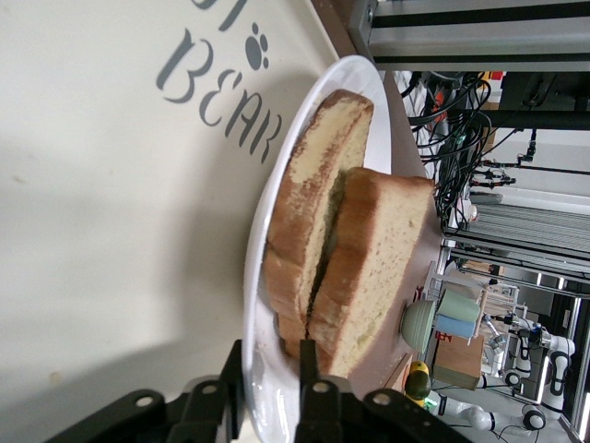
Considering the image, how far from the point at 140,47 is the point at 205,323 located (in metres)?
0.117

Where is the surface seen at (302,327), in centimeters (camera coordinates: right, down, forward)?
(0.2, 5.0, 17.5)

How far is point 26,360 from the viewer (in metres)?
0.099

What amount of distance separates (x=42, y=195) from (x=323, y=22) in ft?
0.637

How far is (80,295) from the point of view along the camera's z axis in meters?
0.110

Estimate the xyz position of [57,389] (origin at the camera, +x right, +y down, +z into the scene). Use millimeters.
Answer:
(-74, 50, 109)

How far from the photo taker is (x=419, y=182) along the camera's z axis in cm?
20.7

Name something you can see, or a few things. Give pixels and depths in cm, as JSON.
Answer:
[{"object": "cream bear tray", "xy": [92, 185], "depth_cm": 10.8}, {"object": "white plate", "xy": [341, 79], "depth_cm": 17.0}]

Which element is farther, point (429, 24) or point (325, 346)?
point (429, 24)

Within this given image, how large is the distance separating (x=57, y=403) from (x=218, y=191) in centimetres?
9.5

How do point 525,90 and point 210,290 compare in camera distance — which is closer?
point 210,290

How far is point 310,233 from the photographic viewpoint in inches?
5.45

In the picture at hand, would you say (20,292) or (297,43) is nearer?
(20,292)

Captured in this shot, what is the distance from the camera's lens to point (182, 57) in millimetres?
130

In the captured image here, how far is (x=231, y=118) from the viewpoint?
0.160 meters

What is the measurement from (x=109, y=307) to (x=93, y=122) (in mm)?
60

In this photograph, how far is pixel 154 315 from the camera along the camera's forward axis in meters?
0.139

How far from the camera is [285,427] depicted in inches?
7.03
